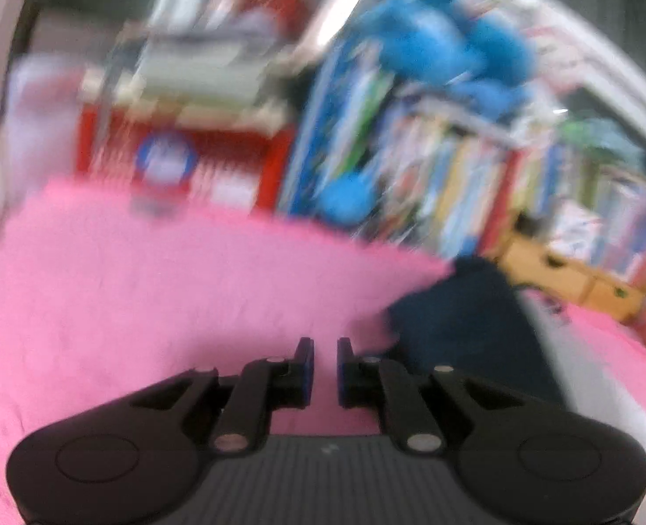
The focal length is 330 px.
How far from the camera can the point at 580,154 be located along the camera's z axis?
1.504 feet

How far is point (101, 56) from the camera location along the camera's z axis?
0.356m

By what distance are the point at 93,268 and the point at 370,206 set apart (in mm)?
343

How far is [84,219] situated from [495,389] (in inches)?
16.01

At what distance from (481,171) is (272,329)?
0.414 m

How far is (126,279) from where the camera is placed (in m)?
0.243

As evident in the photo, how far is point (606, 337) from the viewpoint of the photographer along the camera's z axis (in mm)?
413

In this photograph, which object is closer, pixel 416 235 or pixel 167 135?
pixel 167 135

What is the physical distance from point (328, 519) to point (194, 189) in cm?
45.8

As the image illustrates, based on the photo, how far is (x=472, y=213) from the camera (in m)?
0.495

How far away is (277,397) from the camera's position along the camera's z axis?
0.293 ft

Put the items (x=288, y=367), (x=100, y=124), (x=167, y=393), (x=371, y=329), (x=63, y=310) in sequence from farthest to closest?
(x=100, y=124) → (x=371, y=329) → (x=63, y=310) → (x=288, y=367) → (x=167, y=393)

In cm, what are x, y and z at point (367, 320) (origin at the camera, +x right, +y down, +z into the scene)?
(4.1, 5.3, 29.5)

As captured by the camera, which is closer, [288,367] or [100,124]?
[288,367]

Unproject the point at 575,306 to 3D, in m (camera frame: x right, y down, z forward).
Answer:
(0.481, 0.084, 0.487)

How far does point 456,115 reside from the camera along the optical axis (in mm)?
425

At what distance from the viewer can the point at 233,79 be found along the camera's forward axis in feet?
1.082
